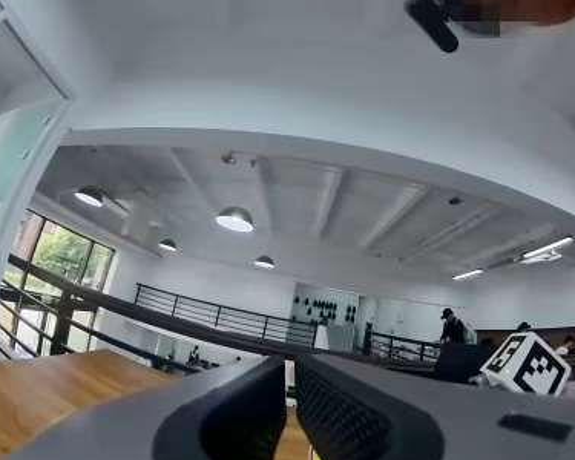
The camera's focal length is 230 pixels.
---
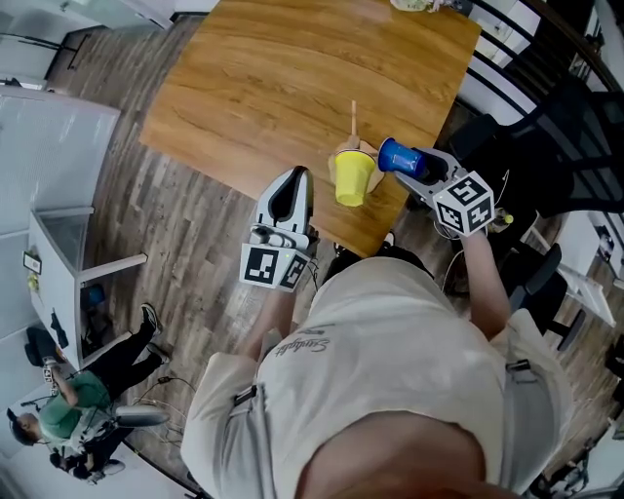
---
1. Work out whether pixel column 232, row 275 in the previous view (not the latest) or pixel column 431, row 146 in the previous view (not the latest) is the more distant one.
Pixel column 232, row 275 in the previous view (not the latest) lies farther out.
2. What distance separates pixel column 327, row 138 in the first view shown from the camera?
It's about 1.39 m away.
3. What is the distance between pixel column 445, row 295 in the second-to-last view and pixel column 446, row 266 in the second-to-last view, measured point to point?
I get 1.09 m.
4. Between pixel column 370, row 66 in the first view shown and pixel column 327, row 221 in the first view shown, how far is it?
About 4.66 m apart.
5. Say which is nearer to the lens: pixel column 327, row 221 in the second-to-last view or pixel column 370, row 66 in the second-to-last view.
Pixel column 370, row 66 in the second-to-last view, it seems.
